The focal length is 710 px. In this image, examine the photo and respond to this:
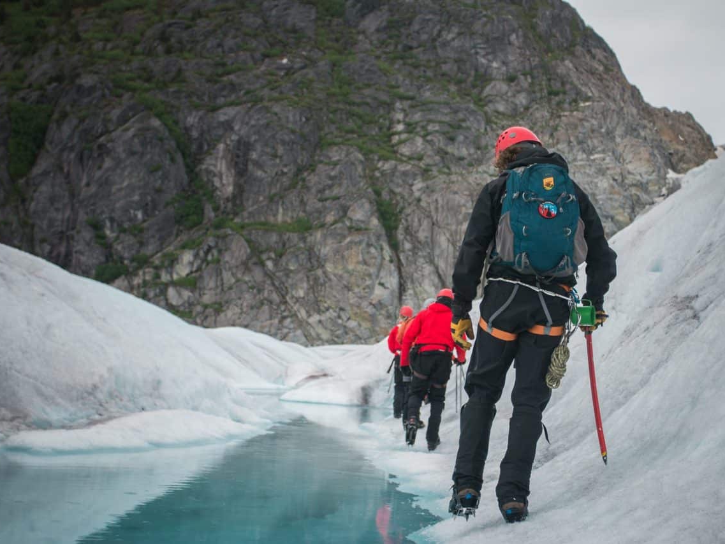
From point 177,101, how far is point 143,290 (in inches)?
873

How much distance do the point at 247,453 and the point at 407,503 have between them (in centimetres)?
278

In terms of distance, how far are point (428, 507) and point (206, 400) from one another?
557cm

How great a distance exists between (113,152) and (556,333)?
71.7m

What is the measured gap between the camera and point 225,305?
6273cm

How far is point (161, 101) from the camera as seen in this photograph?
74504mm

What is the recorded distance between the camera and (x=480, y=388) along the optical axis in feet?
12.5

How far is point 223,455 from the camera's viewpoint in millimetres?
7238

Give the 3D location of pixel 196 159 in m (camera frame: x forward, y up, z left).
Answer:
(72.72, 11.54, 17.00)

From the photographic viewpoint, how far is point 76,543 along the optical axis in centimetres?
347

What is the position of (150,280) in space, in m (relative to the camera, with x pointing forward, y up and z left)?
(65.40, -0.82, 19.42)

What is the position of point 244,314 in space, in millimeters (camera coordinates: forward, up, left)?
(62224, -3685, 10324)

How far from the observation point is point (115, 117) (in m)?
72.1

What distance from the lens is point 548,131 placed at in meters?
74.9

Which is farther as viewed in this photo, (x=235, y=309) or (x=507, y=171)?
(x=235, y=309)

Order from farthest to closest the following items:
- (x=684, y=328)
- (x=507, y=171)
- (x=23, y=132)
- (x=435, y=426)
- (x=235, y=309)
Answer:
(x=23, y=132) > (x=235, y=309) > (x=435, y=426) > (x=684, y=328) > (x=507, y=171)

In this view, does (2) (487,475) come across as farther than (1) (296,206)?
No

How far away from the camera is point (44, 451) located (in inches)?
251

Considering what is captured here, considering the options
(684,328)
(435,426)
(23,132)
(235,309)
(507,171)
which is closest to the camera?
(507,171)

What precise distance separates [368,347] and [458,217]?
3898cm

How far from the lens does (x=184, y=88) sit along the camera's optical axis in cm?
7659

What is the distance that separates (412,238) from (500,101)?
2288cm

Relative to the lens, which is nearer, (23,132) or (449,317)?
(449,317)
